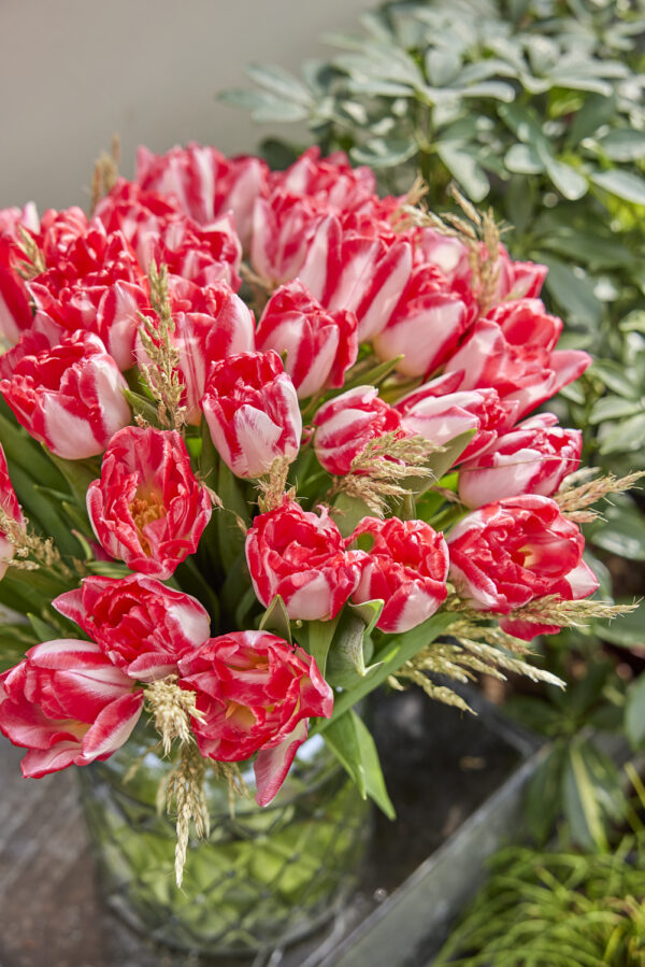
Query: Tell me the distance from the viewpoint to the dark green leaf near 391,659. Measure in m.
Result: About 0.657 meters from the camera.
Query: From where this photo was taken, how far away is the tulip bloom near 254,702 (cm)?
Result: Its depth is about 57.0 centimeters.
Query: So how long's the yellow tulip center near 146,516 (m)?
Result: It comes to about 0.029 meters.
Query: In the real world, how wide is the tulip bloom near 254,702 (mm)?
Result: Around 69 millimeters, I'd say.
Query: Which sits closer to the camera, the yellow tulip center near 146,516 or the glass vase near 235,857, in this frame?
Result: The yellow tulip center is nearer the lens.
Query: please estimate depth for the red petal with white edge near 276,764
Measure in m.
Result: Somewhere near 0.592 meters.
